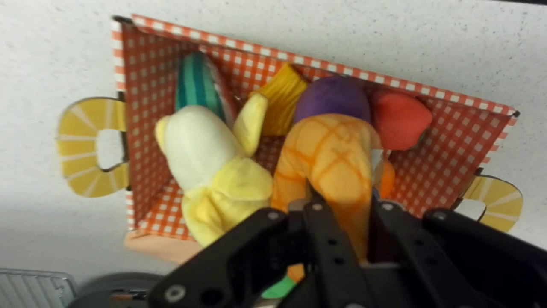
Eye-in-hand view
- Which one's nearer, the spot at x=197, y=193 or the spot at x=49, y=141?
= spot at x=197, y=193
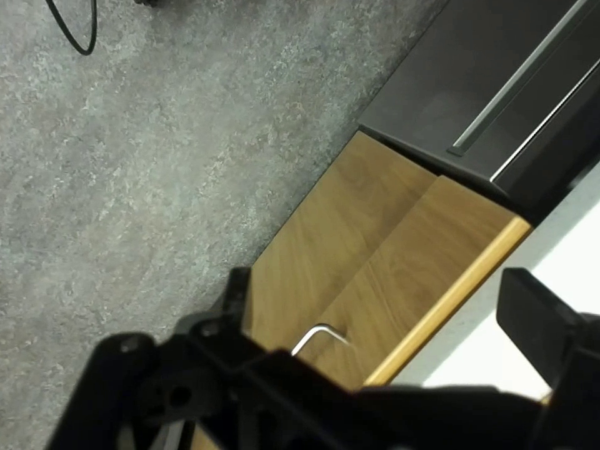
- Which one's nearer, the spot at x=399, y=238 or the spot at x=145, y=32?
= spot at x=399, y=238
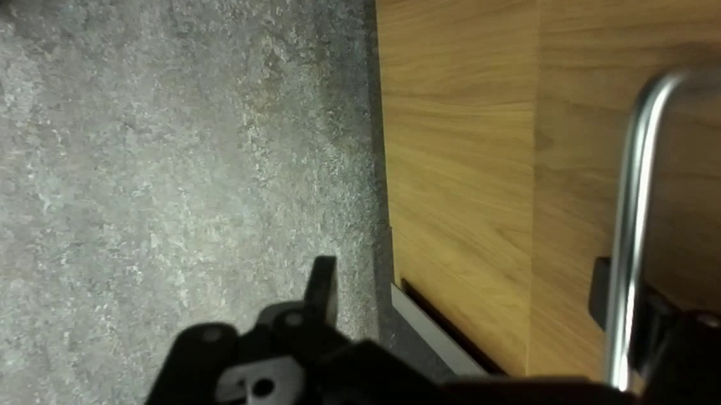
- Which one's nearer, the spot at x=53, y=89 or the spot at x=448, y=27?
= spot at x=448, y=27
